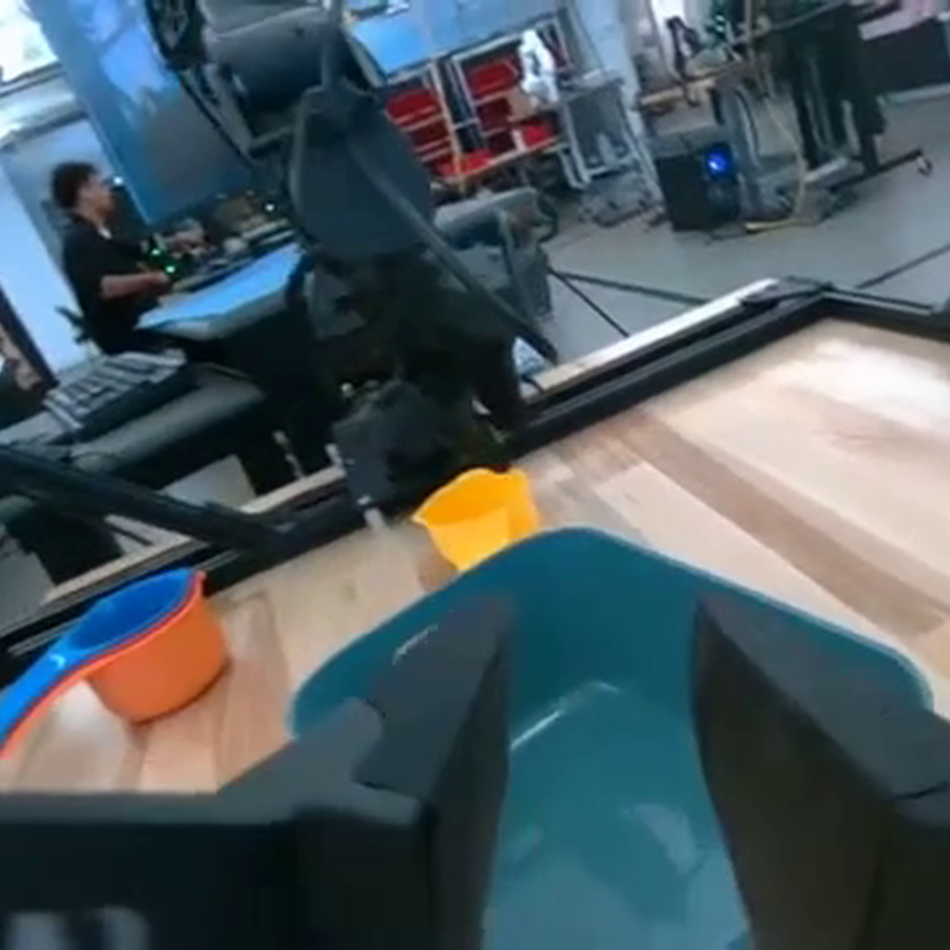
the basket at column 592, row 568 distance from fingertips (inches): 10.2
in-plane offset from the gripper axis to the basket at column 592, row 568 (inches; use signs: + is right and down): [0.7, 4.3]
